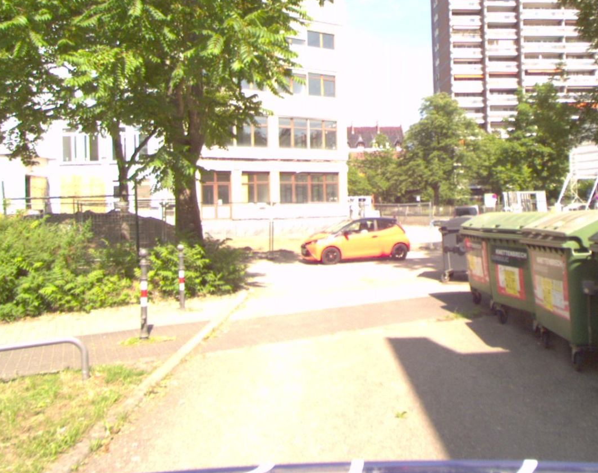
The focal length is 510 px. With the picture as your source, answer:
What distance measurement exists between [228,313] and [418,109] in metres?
45.0

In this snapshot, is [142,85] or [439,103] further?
[439,103]

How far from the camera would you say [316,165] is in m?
39.6

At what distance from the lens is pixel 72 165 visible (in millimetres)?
41765

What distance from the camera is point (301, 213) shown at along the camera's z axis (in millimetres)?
39288

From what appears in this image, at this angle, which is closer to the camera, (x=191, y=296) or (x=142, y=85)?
(x=142, y=85)

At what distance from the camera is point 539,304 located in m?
5.07

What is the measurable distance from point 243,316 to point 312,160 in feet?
104

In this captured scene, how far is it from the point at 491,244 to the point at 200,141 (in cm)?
525

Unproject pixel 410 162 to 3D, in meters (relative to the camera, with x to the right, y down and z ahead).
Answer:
(12.18, -7.86, 52.84)

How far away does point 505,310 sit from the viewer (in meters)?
6.18

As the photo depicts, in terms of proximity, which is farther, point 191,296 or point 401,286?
point 401,286

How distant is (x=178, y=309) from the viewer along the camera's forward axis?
8.99 metres

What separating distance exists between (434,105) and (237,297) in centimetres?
4318

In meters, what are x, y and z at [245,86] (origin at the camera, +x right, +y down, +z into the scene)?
(-0.64, -1.97, 6.73)

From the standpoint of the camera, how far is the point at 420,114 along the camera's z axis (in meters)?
51.3

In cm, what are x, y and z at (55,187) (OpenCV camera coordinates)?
(-1825, -385, 4179)

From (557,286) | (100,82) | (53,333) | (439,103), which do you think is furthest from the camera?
(439,103)

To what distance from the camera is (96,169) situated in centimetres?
4152

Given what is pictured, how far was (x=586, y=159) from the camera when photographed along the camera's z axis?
30.1 metres

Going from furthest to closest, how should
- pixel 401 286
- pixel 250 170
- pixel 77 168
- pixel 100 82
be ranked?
pixel 77 168
pixel 250 170
pixel 401 286
pixel 100 82

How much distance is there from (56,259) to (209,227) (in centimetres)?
2774

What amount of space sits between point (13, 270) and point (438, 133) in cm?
4591
